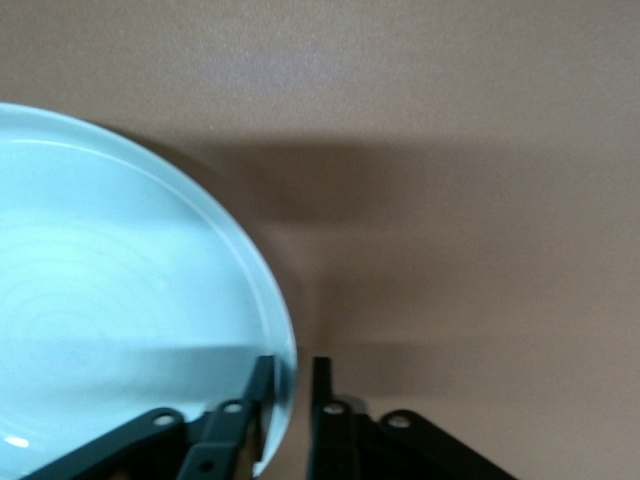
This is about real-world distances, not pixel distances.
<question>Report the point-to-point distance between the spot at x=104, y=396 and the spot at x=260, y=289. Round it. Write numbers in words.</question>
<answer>Eight centimetres</answer>
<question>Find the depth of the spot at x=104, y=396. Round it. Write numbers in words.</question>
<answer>Fifteen centimetres</answer>
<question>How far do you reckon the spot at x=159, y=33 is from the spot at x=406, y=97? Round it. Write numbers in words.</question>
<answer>Eight centimetres</answer>
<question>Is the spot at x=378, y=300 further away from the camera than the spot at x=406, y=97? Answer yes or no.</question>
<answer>Yes</answer>
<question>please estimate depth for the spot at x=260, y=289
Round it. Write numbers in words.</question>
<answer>Fourteen centimetres</answer>
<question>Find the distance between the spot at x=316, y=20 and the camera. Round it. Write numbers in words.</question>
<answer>Thirteen centimetres</answer>
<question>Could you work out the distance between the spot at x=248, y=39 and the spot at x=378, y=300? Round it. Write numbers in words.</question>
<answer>Eleven centimetres</answer>
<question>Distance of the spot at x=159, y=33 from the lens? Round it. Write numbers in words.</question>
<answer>Twelve centimetres</answer>
